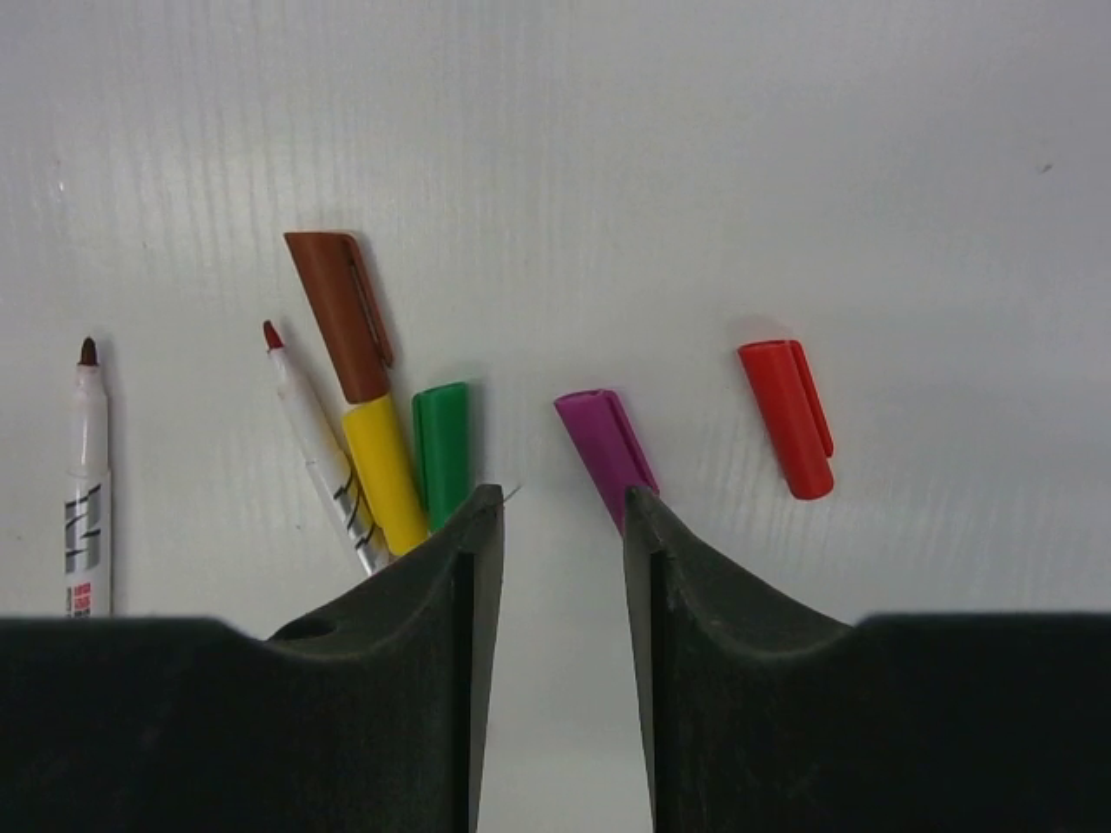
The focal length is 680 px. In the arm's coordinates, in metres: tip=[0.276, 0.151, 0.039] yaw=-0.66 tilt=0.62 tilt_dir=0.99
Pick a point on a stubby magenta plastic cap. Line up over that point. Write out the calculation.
Stubby magenta plastic cap: pixel (599, 443)
Where the gripper would land: (569, 460)
Offset right in the picture ~ 0.008 m
Offset up in the picture ~ 0.008 m
Picture right, in the arm's axes = (cos(yaw), sin(yaw)) = (cos(-0.66), sin(-0.66)) = (0.790, -0.613)
Picture up, in the arm's axes = (-sin(yaw), cos(yaw)) = (0.613, 0.790)
Move = offset right * picture right + offset up * picture up = 0.008 * (0.790, -0.613) + 0.008 * (0.613, 0.790) = (0.011, 0.001) m
Goal = tip + move = (0.276, 0.151) + (0.011, 0.001) = (0.287, 0.152) m
Distance to move = sqrt(0.011**2 + 0.001**2) = 0.011 m
Lined up to begin with (within 0.02 m)? 0.011 < 0.02, so yes
